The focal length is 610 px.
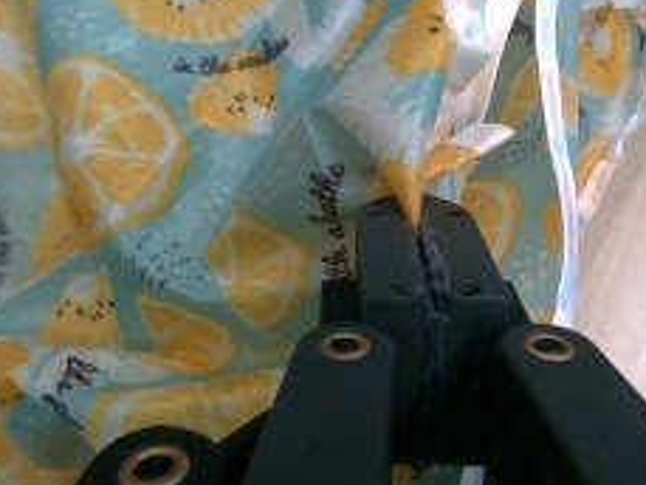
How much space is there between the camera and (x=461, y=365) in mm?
83

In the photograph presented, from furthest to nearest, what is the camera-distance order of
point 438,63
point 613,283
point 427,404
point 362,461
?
1. point 613,283
2. point 438,63
3. point 427,404
4. point 362,461

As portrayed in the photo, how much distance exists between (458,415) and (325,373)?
0.026 m

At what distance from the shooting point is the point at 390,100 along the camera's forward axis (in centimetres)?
11.5

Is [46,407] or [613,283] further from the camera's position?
[613,283]

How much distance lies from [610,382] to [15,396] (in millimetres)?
173

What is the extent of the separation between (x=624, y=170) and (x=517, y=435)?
230 mm

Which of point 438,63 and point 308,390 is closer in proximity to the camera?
point 308,390

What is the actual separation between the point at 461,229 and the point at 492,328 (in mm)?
24

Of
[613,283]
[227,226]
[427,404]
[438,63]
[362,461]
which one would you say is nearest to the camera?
[362,461]

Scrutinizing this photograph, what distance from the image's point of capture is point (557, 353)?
72mm

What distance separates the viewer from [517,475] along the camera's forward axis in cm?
7.3

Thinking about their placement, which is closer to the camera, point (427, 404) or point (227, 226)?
point (427, 404)

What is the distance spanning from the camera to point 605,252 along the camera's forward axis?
24.3 cm

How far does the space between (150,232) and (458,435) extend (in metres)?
0.117

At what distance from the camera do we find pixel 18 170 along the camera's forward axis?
207mm

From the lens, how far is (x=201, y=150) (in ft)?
0.589

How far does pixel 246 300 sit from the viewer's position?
16.5 centimetres

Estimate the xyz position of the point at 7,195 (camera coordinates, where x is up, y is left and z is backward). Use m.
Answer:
(0.016, 0.105, -0.208)

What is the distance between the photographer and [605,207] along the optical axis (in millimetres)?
253

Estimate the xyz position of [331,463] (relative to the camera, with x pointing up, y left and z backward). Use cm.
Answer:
(-2.0, -0.1, -5.6)

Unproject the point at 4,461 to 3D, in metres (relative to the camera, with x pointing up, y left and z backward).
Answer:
(-0.064, 0.093, -0.187)
